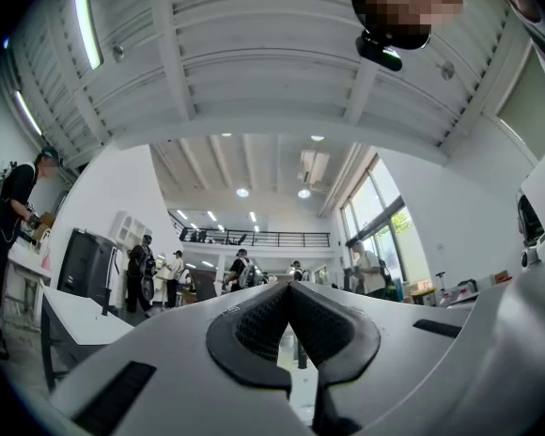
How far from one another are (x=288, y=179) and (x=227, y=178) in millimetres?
3055

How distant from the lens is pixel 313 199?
7462 millimetres

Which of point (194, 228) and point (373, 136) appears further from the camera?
point (194, 228)

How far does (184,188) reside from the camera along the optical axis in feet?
24.712

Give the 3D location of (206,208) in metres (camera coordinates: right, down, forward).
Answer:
(-3.460, -0.498, 7.094)

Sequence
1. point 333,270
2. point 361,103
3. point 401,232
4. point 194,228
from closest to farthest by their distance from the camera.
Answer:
point 361,103 < point 401,232 < point 333,270 < point 194,228

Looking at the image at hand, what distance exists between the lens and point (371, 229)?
3963 mm

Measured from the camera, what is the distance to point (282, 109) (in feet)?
4.517

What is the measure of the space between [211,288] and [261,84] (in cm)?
264.5

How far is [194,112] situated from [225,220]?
6.220m

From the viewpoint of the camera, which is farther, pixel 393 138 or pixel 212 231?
pixel 212 231

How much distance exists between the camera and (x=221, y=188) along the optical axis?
7.593 meters

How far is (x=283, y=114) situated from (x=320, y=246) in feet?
20.119

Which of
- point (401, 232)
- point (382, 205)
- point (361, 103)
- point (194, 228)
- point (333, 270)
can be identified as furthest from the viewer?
point (194, 228)

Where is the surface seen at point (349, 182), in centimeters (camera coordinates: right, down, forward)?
(292.9, -135.3, 489.7)

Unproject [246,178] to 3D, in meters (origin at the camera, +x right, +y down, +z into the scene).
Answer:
(-1.325, -2.021, 7.006)

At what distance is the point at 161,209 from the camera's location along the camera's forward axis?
12.533 ft

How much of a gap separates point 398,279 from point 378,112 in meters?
2.668

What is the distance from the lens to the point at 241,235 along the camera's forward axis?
701.7 centimetres

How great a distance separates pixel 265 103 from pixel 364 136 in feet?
4.036

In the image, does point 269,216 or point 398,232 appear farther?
point 269,216

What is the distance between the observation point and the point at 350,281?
4.205 meters

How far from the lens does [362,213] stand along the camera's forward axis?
182.48 inches
